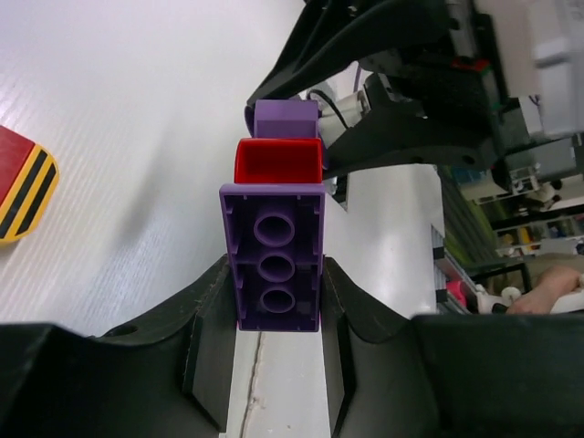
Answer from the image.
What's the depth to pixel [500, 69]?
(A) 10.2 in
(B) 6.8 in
B
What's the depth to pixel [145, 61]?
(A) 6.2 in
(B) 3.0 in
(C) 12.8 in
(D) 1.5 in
C
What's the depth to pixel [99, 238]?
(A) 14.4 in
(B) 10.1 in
B
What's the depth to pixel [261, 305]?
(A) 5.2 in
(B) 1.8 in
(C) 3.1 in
A
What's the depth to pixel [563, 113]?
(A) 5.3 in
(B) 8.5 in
A
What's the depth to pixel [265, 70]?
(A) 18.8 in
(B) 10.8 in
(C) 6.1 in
A
